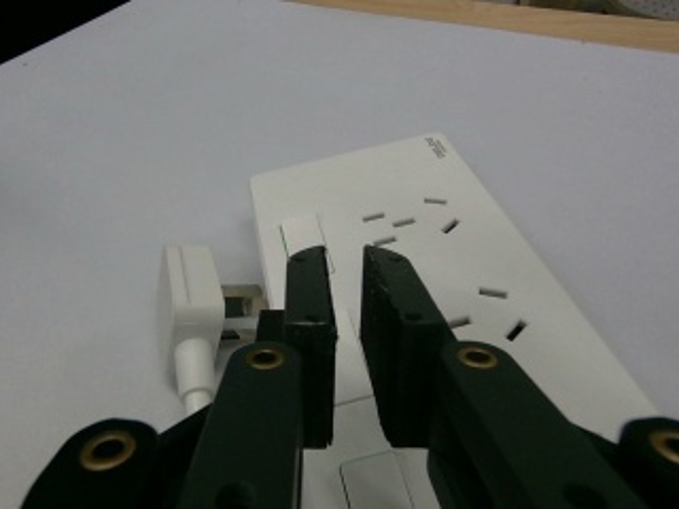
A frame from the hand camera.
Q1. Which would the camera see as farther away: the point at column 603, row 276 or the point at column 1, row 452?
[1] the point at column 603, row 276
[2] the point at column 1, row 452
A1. 1

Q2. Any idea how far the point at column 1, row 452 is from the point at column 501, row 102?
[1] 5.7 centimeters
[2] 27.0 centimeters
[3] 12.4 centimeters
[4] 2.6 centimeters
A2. 2

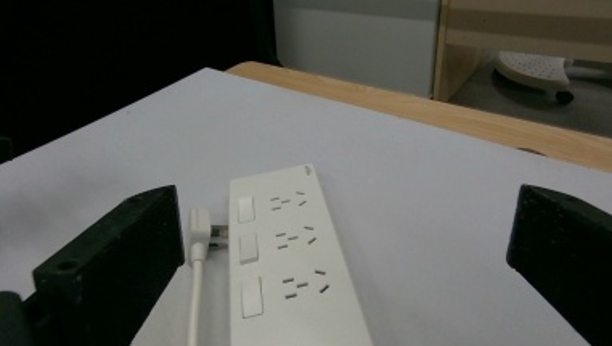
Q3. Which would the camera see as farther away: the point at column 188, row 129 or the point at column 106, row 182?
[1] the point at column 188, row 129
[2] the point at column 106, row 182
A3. 1

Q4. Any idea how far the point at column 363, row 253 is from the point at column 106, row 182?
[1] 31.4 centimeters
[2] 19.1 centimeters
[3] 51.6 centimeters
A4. 1

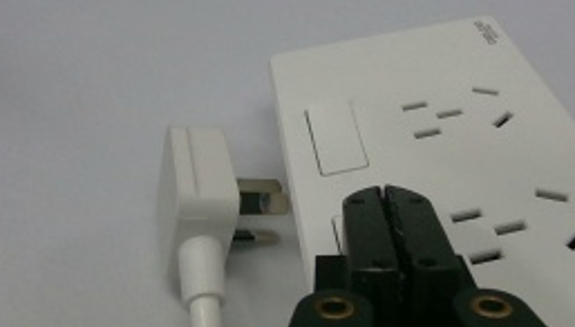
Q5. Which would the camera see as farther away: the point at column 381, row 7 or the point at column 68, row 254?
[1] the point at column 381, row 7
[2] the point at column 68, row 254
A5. 1

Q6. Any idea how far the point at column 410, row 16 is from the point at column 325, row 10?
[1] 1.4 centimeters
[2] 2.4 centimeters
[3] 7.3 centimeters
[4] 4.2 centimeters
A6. 4

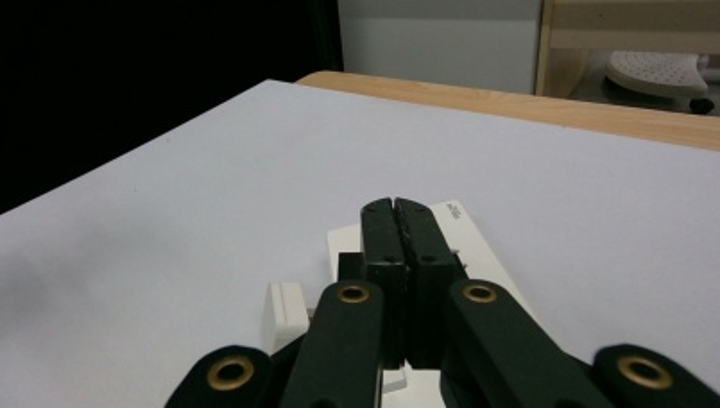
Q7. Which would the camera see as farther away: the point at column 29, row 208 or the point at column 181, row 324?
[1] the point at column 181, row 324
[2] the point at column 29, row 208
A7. 2

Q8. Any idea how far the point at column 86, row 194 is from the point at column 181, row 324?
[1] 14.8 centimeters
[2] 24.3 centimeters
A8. 2

